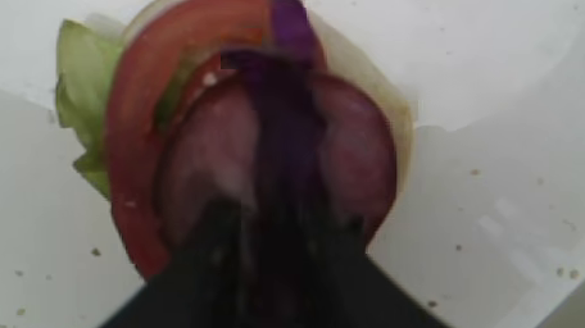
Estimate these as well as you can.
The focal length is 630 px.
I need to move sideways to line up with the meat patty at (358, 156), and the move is 2.2 cm to the right.
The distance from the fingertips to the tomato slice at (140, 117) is 5.3 cm.
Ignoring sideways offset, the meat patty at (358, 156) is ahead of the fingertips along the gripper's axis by 3.3 cm.
